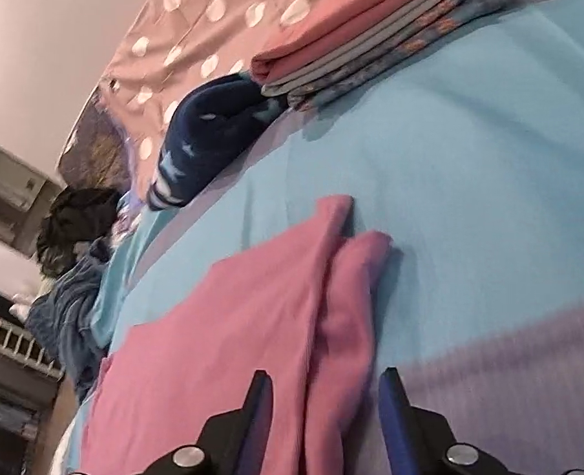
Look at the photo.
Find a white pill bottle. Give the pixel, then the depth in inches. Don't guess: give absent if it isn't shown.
absent
